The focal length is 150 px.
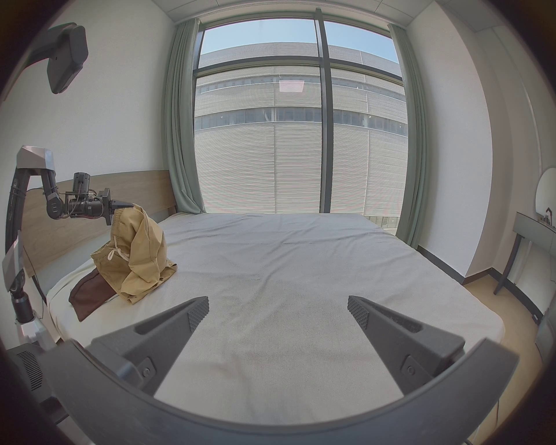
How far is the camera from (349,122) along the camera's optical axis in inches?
47.78

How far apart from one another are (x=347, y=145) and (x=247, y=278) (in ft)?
4.751

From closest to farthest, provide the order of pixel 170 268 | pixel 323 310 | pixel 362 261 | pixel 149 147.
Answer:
pixel 323 310, pixel 170 268, pixel 362 261, pixel 149 147

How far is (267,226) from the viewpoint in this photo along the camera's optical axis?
1.077 m

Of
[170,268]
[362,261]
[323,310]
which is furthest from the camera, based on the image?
[362,261]

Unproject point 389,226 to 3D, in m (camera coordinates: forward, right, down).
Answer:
(1.479, 1.301, 0.052)

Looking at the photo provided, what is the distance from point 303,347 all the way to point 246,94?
1907 mm

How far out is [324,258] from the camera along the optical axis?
649 mm

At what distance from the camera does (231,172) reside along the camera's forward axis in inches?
57.78

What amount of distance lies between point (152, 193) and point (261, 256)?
1234mm

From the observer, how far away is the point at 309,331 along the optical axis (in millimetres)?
319

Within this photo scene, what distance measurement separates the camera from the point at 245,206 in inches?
61.86

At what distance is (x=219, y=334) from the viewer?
0.312 meters

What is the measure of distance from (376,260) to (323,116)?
4.570 feet

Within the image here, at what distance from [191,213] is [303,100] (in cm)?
163.9

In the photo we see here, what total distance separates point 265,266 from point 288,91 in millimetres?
1651

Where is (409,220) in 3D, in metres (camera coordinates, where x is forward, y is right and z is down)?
(1.266, 1.408, -0.020)

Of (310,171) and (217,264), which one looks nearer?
(217,264)

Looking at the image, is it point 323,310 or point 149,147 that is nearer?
point 323,310

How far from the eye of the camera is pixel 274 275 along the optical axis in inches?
21.54

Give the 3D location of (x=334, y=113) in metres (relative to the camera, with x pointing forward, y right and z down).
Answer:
(1.199, 0.556, -1.057)

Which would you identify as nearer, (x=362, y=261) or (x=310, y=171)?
(x=362, y=261)

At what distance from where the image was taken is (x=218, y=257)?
66.9 cm
